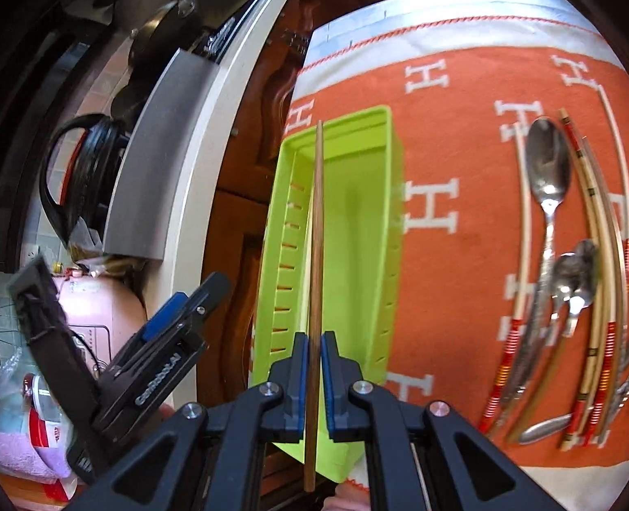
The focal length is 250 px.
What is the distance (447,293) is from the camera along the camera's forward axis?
0.162 metres

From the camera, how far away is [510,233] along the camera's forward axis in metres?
0.136

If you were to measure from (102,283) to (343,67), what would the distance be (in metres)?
0.480

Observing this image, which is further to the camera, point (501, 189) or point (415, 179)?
point (415, 179)

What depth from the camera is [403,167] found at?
196 millimetres

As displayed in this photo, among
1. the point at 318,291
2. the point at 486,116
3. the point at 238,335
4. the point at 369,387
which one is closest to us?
the point at 369,387

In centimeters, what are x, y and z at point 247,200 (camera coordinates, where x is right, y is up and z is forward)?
(-10.0, 8.3, 36.1)

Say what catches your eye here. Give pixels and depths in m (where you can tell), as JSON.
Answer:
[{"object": "lime-green tray", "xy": [386, 221], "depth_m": 0.152}, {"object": "brown wooden chopstick", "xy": [317, 238]}]

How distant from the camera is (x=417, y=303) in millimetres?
176

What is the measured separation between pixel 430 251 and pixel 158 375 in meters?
0.196

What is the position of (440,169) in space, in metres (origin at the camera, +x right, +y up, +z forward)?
(0.102, 0.071, 0.177)

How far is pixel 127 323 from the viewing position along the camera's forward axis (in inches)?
11.58

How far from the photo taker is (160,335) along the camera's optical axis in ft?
0.378

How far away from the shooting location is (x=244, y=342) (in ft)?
1.185

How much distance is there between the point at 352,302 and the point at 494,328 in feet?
0.397

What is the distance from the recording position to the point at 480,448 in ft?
0.138

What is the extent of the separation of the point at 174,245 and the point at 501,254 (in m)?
0.325

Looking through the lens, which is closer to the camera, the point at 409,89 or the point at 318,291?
the point at 318,291
